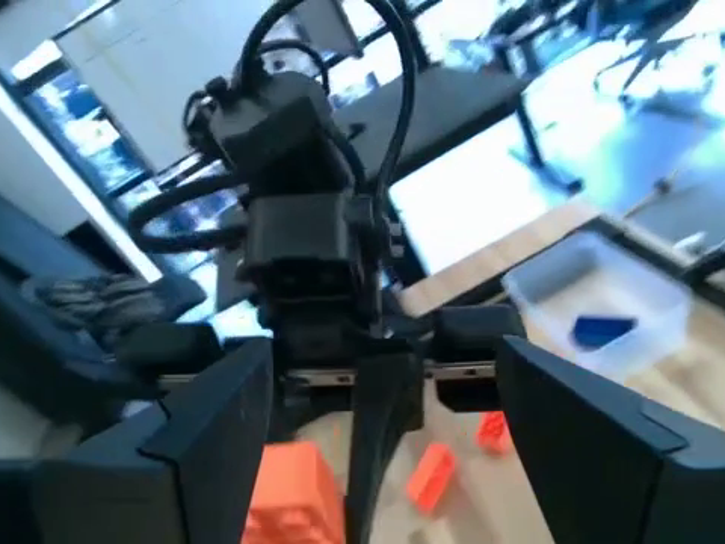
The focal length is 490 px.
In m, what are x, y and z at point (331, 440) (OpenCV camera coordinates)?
(-0.043, 0.230, 0.667)

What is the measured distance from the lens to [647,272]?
0.576 m

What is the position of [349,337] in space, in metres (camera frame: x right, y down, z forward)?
(-0.006, 0.030, 0.226)

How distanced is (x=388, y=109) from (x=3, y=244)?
254.2cm

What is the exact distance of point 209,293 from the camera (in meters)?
1.929

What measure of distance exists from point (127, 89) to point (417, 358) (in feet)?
10.941

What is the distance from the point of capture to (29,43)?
9.878 ft

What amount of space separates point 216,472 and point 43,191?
3820 millimetres

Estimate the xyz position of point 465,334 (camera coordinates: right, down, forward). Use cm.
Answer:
(4.7, 2.9, 22.6)

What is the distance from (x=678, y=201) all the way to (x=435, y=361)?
227.0 centimetres

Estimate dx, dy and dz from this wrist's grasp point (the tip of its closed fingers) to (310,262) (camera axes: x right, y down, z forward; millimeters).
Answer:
(-29, -23, 100)

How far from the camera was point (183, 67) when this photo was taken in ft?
9.845

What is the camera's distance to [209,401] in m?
0.073

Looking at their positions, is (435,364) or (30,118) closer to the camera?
(435,364)

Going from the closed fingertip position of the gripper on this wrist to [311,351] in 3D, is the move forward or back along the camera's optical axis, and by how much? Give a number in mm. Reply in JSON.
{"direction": "forward", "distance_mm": 120}

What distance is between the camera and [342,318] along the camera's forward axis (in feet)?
0.745

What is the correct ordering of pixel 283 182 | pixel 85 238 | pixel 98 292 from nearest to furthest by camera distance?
pixel 283 182, pixel 98 292, pixel 85 238

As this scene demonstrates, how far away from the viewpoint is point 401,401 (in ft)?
0.688

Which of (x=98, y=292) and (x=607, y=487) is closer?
(x=607, y=487)

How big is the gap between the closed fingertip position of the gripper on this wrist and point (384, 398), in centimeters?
10.4

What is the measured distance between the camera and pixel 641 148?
2.516 m

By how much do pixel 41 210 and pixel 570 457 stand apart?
3.828 meters

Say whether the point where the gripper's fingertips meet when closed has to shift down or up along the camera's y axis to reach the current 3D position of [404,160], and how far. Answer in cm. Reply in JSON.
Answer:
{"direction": "up", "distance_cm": 24.1}

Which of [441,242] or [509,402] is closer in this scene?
[509,402]

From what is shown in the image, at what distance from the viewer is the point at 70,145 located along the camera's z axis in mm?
3296

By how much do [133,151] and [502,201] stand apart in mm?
2375

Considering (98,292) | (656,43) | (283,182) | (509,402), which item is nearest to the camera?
(509,402)
